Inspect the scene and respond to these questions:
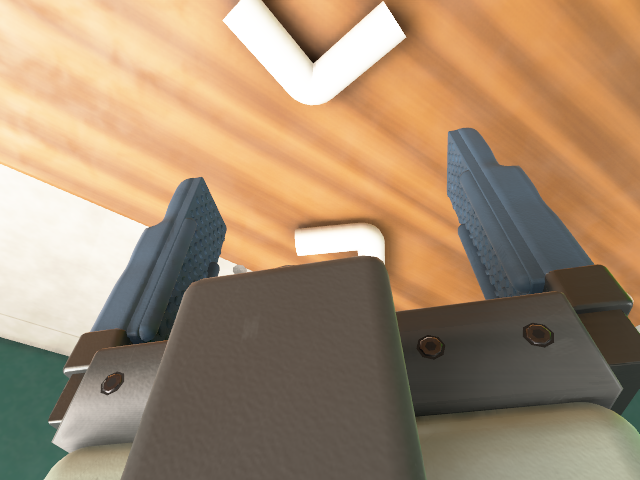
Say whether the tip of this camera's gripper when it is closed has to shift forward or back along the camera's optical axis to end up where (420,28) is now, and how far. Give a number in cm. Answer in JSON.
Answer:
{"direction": "forward", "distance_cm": 14.0}

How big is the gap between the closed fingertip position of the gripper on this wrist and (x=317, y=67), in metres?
0.175

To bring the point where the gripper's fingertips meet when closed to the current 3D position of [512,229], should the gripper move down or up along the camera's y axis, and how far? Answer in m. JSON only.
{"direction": "down", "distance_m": 0.020}

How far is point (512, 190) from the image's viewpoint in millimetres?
108

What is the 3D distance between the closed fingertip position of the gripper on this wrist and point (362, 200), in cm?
25.1

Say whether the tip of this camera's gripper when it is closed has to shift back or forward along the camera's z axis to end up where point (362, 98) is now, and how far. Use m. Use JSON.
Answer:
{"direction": "forward", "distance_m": 0.175}

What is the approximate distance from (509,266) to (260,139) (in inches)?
11.84

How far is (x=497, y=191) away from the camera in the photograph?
0.358 ft

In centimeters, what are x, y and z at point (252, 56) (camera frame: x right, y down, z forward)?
(-5.4, -14.7, 30.9)

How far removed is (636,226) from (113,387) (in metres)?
0.529

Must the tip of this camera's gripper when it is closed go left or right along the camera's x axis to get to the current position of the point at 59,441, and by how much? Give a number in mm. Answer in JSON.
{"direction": "left", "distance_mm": 49}

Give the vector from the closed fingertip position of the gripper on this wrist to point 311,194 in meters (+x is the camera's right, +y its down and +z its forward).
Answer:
(-0.012, -0.024, 0.241)

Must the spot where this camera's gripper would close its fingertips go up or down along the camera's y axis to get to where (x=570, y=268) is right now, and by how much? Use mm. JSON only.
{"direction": "down", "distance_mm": 29}

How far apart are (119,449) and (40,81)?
365 millimetres

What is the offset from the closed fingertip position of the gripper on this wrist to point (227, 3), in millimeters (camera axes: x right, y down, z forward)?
(-71, -152, 128)

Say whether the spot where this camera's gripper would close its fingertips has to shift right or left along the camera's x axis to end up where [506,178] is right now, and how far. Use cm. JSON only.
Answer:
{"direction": "right", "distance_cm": 5.2}

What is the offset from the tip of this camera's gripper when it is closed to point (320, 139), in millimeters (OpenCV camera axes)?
(-2, -70, 201)

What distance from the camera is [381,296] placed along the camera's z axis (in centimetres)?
5.0

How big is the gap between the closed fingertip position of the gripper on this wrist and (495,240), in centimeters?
7.5

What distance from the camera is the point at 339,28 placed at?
296mm
